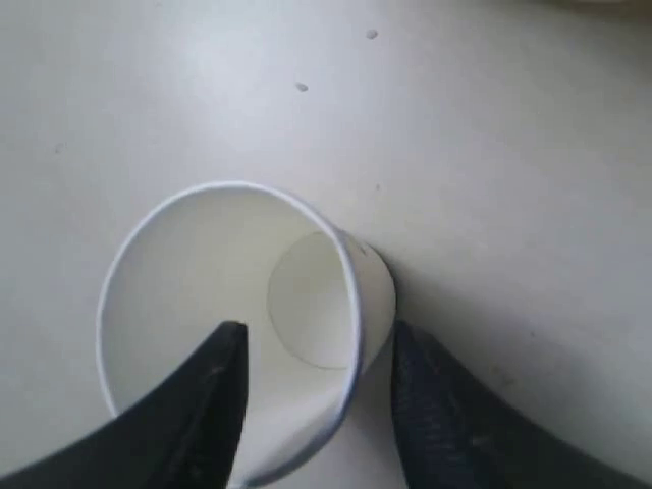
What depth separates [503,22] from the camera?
0.186 meters

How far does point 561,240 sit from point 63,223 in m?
0.230

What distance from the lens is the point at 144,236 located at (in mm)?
136

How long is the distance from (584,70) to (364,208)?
9.1 centimetres

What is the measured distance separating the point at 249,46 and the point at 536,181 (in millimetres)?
135

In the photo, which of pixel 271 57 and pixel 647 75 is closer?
pixel 647 75

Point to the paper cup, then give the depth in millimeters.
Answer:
(205, 275), 163 millimeters

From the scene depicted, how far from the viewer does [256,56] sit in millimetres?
224

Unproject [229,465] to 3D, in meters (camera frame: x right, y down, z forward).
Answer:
(-0.019, 0.048, 0.102)

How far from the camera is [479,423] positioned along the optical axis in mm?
76

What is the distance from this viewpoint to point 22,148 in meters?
0.272

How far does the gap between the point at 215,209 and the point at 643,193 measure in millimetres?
137

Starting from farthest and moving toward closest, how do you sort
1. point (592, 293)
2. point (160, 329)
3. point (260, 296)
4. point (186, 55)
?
point (186, 55) > point (260, 296) > point (592, 293) > point (160, 329)

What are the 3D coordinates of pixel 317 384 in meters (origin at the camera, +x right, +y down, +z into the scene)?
(-0.003, 0.059, 0.183)

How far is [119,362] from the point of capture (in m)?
0.136

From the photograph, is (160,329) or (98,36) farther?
(98,36)

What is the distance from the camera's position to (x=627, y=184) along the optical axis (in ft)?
0.551

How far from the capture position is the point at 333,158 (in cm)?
20.7
